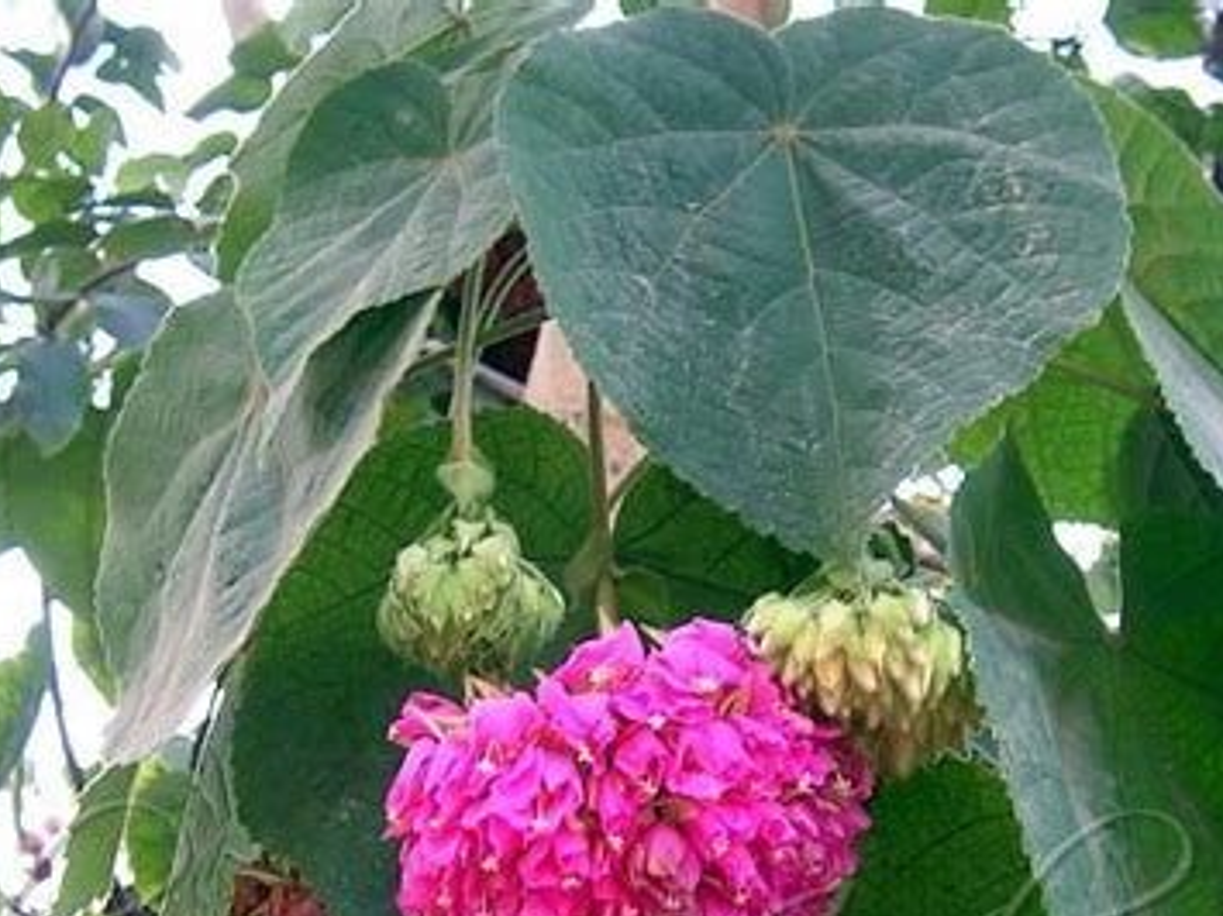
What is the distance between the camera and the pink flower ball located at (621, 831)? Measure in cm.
The depth is 78.9 cm.

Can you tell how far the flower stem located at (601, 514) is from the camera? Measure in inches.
35.0 in, roughly.

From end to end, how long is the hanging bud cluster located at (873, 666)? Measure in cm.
Somewhere around 5.3 cm.

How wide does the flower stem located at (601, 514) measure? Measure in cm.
About 0.5 cm.

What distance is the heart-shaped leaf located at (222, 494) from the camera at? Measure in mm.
It's about 884 mm away.

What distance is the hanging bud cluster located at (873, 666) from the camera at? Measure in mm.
I'd estimate 808 mm.

